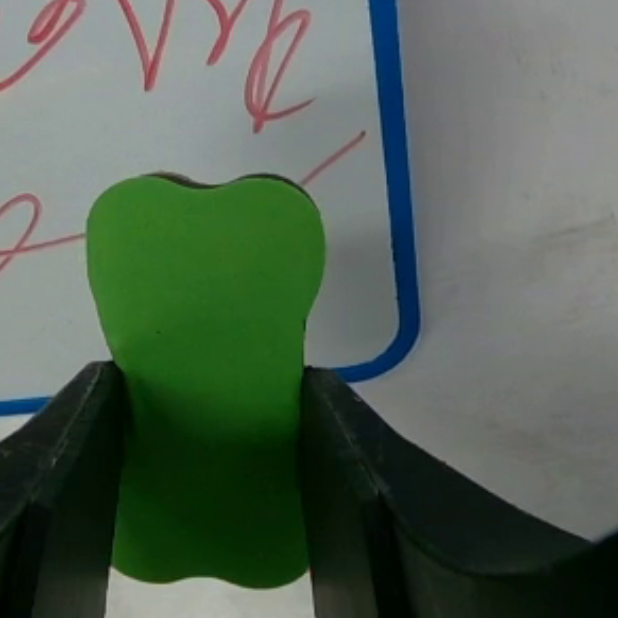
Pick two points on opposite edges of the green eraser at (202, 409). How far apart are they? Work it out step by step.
True size ≈ 6.9 cm
Endpoints: (199, 573), (207, 187)
Size in the image = √((207 - 199)² + (573 - 187)²) = 386 px
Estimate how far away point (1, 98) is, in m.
0.213
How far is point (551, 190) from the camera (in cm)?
26.0
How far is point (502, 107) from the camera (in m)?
0.267
